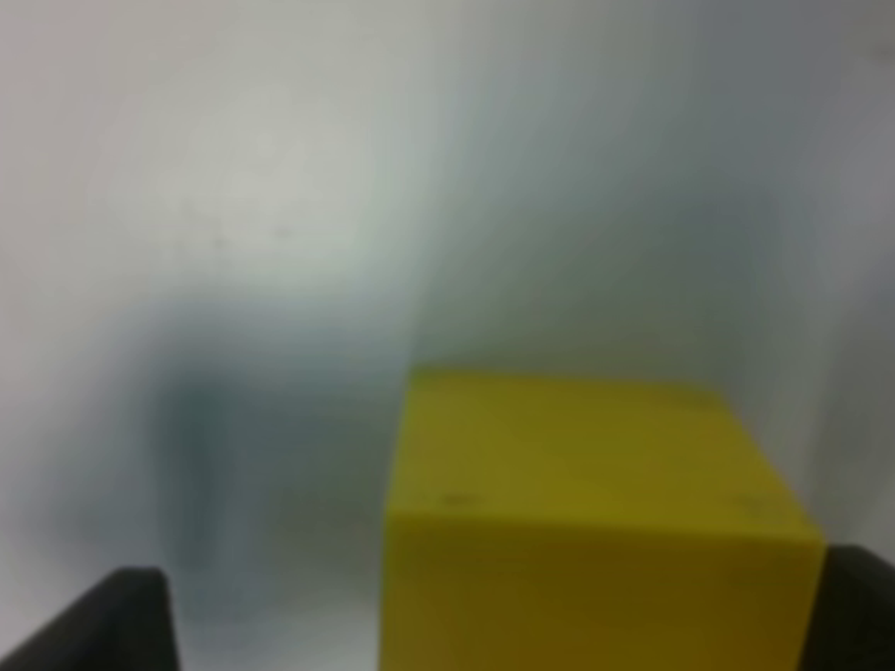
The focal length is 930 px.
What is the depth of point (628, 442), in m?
0.112
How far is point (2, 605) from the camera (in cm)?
13.7
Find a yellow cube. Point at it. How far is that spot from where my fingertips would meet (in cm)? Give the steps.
Where the fingertips would meet: at (478, 611), depth ≈ 12.0 cm
Yellow cube: at (592, 552), depth ≈ 9.7 cm
Forward = object depth − fingertip depth = 9.7 − 12.0 = -2.3 cm
Right of the fingertips ≈ 1.1 cm
Down from the fingertips ≈ -1.2 cm
Total distance = √(forward² + right² + down²) = √((-2.3)² + 1.1² + (-1.2)²) = 2.8 cm
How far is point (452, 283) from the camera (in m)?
0.120
